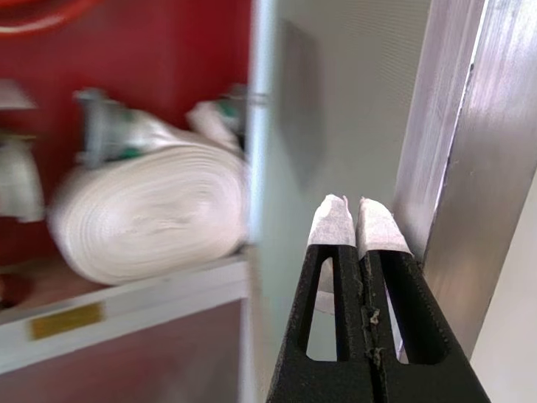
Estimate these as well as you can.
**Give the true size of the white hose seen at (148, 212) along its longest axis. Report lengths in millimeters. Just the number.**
276

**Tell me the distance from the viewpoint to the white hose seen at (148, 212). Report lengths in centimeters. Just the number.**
68.6

